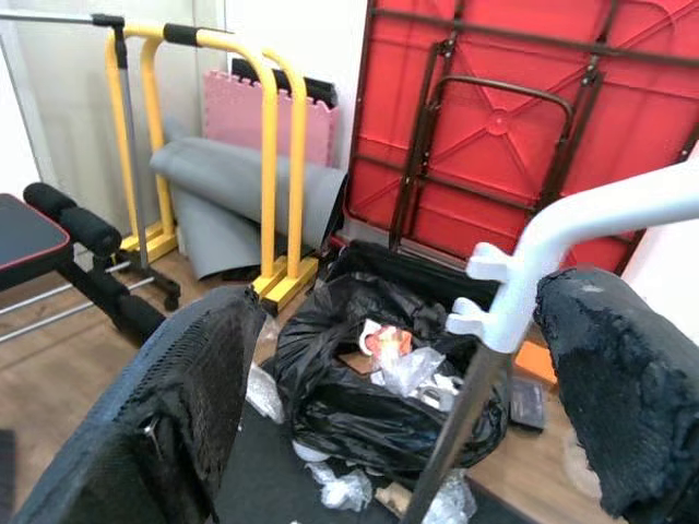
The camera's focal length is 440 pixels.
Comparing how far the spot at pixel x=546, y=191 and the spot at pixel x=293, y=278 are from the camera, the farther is the spot at pixel x=293, y=278.
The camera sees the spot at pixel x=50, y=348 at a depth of one hundred nineteen centimetres.
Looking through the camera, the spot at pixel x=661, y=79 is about ninety-nine centimetres away.
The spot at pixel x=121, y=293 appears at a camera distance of one hundred three centimetres.
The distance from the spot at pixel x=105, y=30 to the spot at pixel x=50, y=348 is ninety-five centimetres.
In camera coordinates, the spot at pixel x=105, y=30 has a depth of one hundred thirty-five centimetres.
